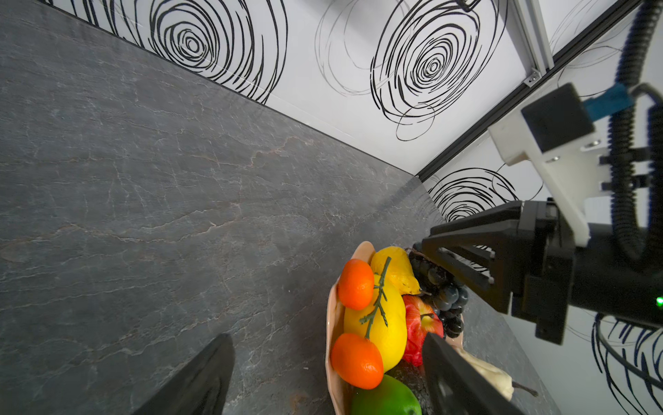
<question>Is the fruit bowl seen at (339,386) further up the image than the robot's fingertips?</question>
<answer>no</answer>
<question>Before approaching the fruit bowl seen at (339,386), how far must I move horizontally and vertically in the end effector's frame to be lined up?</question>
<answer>right: 0.9 centimeters, down: 11.5 centimeters</answer>
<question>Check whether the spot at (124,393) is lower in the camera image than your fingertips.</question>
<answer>yes</answer>
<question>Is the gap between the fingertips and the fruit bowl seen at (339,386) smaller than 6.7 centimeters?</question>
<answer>no</answer>
